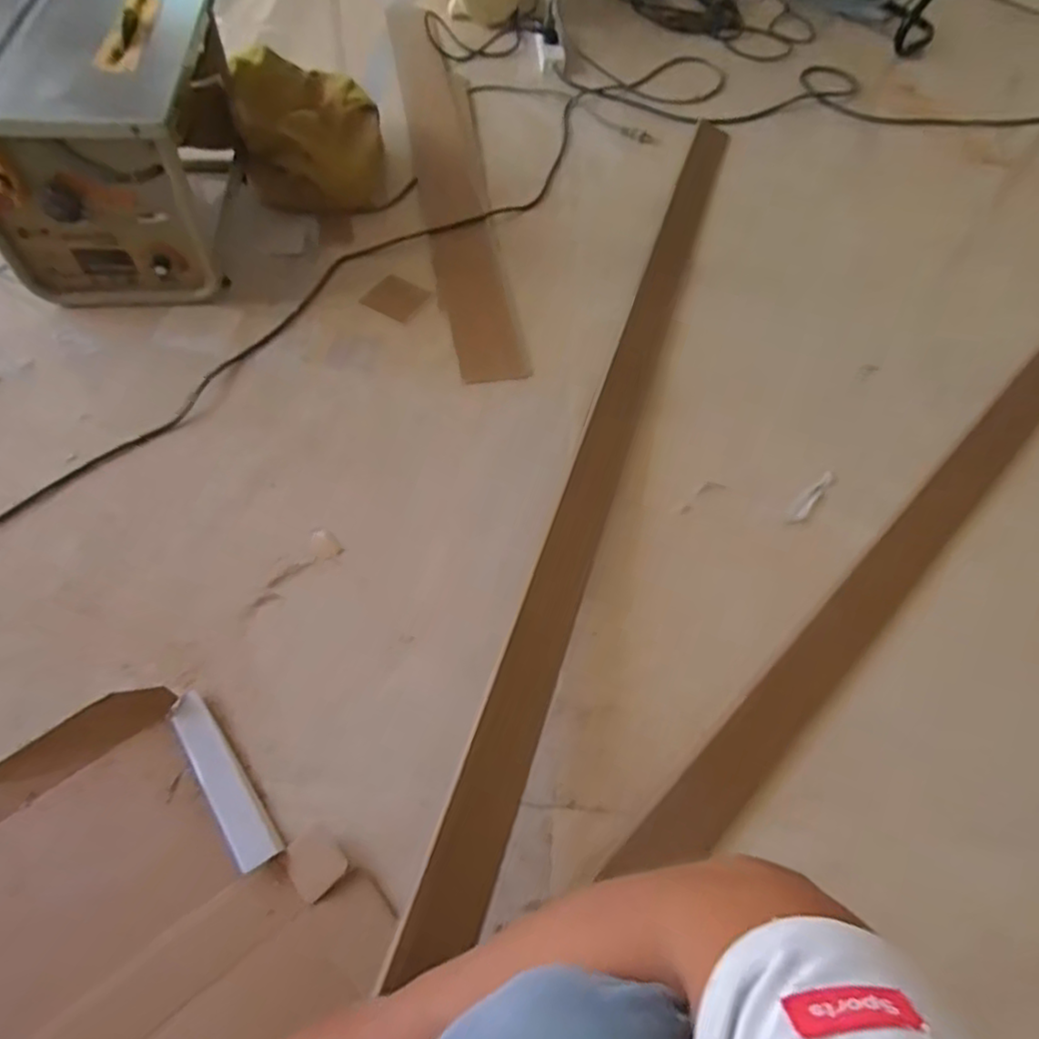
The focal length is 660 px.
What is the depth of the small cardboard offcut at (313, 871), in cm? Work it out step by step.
Edge pixels: (291, 882), (339, 844)
Physical size ≈ 5.6 cm
Apparent size = √((339 - 291)² + (882 - 844)²) = 61 px
Distance = focal length · physical size / apparent size = 660 · 5.6 / 61 = 60.6 cm
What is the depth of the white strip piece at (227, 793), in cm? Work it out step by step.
Edge pixels: (180, 695), (264, 864)
Physical size ≈ 18.3 cm
Apparent size = √((264 - 180)² + (864 - 695)²) = 189 px
Distance = focal length · physical size / apparent size = 660 · 18.3 / 189 = 63.9 cm
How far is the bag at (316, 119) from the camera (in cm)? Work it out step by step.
Edge pixels: (270, 48), (270, 205)
Physical size ≈ 27.3 cm
Apparent size = 205 - 48 = 157 px
Distance = focal length · physical size / apparent size = 660 · 27.3 / 157 = 114.8 cm
